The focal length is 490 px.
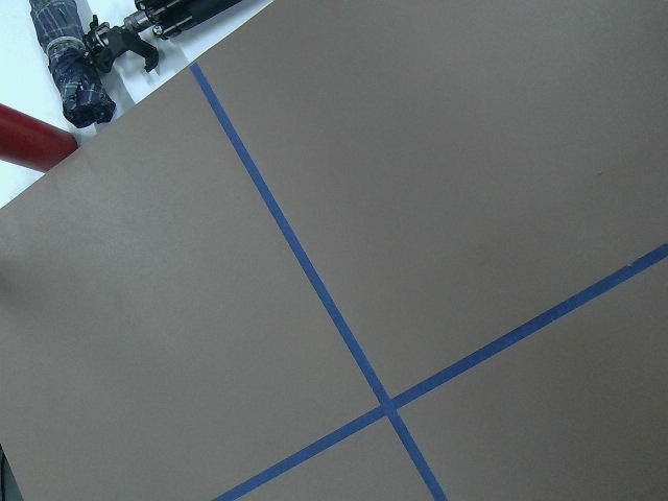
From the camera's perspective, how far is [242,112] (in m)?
0.495

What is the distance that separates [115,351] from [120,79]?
36.8cm

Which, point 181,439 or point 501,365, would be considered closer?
point 501,365

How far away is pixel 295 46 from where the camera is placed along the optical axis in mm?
486

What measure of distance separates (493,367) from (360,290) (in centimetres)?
13.3

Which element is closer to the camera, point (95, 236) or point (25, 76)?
point (95, 236)

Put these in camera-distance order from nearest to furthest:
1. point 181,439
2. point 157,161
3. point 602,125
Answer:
point 602,125 < point 181,439 < point 157,161

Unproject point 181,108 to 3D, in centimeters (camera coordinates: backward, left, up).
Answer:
(-51.3, 16.2, 15.4)

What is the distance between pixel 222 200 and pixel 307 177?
0.300 feet

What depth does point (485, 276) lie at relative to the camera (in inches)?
16.72

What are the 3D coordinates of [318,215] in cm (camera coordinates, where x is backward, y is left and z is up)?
(-46.6, 1.5, 3.6)

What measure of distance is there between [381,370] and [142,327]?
0.251 metres

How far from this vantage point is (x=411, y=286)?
1.442 feet

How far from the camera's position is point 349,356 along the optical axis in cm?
44.8

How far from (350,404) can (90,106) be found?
0.488 m

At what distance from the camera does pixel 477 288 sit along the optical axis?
0.425 m

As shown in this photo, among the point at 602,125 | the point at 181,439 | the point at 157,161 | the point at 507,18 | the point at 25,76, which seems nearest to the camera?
the point at 602,125

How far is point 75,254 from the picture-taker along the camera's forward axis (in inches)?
20.88

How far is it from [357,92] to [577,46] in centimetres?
19.6

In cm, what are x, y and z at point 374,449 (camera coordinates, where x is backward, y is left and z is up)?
(-43.6, -3.6, -17.6)

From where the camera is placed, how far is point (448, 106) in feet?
1.458

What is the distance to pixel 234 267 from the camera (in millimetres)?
483
